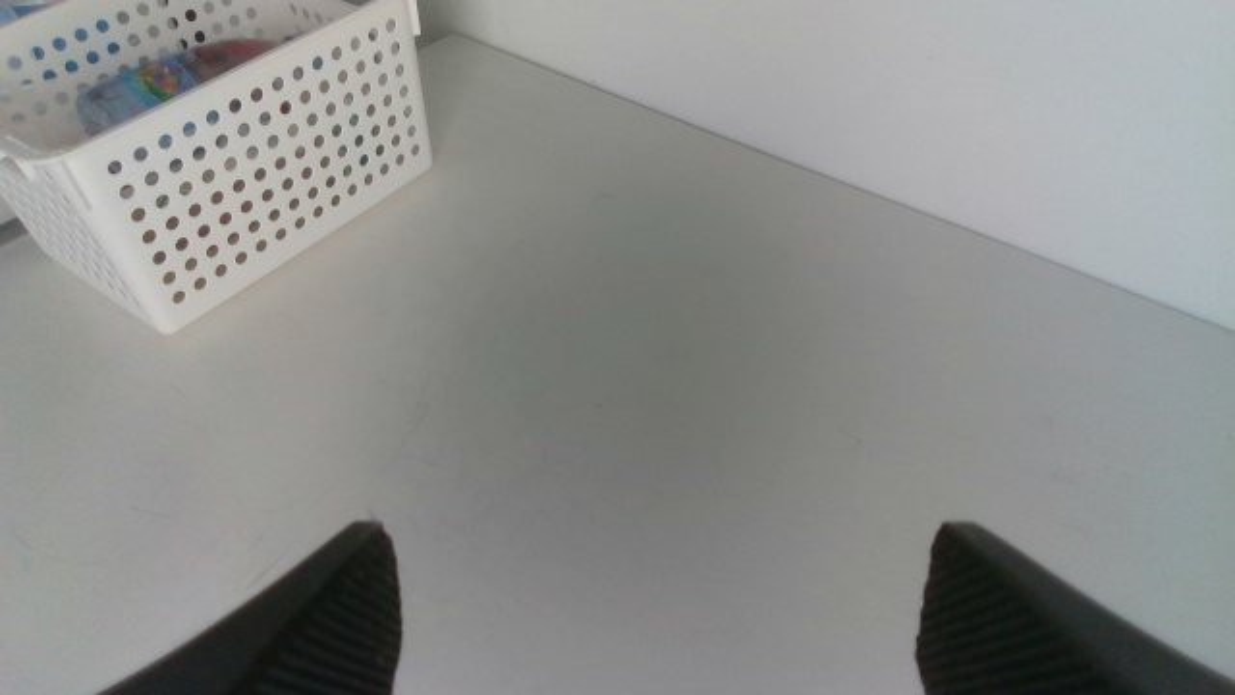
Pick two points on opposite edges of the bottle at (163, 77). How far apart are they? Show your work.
Real size ≈ 12.4 cm
Opposite edges: (80, 118), (245, 38)
Apparent size = √((245 - 80)² + (118 - 38)²) = 183 px
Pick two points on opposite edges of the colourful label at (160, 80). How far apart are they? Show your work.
Real size ≈ 3.5 cm
Opposite edges: (133, 92), (185, 71)
Apparent size = √((185 - 133)² + (92 - 71)²) = 56 px
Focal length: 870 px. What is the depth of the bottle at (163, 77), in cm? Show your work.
Distance = focal length × real size / apparent size = 870 × 12.4 / 183 = 59.0 cm
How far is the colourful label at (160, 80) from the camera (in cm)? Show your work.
Distance = focal length × real size / apparent size = 870 × 3.5 / 56 = 54.4 cm
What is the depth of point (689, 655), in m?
0.390
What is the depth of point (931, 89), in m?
0.555
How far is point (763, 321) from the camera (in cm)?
54.5
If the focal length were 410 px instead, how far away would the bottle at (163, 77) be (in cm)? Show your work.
Distance = focal length × real size / apparent size = 410 × 12.4 / 183 = 27.8 cm
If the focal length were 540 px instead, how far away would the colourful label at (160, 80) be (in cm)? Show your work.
Distance = focal length × real size / apparent size = 540 × 3.5 / 56 = 33.8 cm
